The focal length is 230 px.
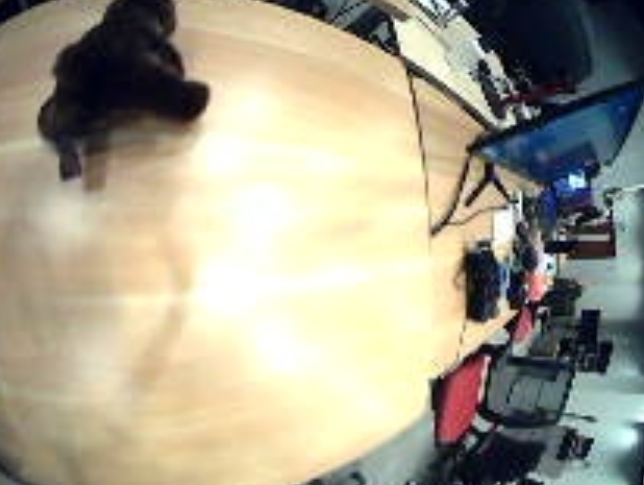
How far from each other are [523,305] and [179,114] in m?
1.080

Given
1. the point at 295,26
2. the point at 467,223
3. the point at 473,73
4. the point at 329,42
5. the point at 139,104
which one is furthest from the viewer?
the point at 473,73

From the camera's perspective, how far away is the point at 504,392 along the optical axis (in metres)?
1.199

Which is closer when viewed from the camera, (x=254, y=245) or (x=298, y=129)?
(x=254, y=245)

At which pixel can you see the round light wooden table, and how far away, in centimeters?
[214,273], 23.1 centimeters

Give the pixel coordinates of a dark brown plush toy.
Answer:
(120,70)

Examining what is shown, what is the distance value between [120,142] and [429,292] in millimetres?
498

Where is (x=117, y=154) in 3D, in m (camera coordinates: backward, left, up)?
(-0.179, 0.208, 0.084)

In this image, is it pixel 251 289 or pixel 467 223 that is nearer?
pixel 251 289

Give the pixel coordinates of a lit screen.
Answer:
(573, 132)

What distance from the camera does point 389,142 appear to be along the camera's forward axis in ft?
1.197

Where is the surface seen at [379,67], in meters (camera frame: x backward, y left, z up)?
(-0.369, -0.110, 0.332)

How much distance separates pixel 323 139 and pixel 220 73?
15.9 centimetres

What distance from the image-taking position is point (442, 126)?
1.760 ft

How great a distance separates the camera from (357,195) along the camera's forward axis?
32.6 cm

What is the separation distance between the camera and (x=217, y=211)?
0.234 m

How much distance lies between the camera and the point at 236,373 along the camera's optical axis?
236 mm

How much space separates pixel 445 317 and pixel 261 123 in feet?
1.791

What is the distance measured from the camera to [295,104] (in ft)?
0.921

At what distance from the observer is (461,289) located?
54.3 centimetres
